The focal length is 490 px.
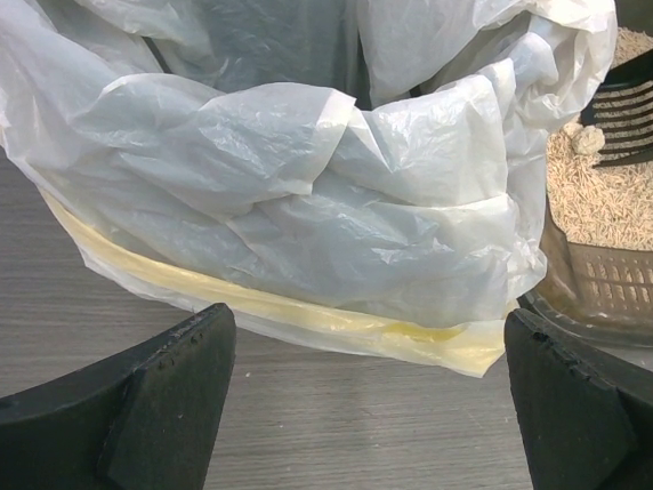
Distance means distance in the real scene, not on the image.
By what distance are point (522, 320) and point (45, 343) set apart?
0.361 m

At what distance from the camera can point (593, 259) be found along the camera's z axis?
344 millimetres

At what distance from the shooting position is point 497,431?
367mm

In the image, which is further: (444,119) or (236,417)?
(236,417)

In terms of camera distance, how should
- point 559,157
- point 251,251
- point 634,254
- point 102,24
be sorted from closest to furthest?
point 251,251
point 102,24
point 634,254
point 559,157

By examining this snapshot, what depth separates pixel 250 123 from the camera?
0.146 meters

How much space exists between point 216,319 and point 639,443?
0.337 ft

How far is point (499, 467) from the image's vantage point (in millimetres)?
358

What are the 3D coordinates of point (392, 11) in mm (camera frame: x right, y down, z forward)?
(31, -108, 230)

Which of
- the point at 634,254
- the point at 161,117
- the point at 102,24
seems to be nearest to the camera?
the point at 161,117

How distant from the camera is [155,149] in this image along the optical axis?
0.156 meters

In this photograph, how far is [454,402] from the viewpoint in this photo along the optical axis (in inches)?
14.71

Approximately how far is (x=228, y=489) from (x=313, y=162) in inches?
11.18

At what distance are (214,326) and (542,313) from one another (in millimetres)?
275

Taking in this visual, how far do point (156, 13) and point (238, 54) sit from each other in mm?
93

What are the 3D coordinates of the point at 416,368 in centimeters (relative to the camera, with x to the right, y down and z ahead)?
(7.1, 9.7, 38.1)

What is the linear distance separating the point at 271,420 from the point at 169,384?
27.8cm

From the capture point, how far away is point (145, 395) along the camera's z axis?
0.095 m

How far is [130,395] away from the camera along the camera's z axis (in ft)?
0.294

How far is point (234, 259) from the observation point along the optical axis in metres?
0.196

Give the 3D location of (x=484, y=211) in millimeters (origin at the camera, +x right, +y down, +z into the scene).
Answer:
(57, -12, 174)

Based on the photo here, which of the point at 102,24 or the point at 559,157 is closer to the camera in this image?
the point at 102,24

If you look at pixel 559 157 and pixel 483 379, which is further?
pixel 559 157
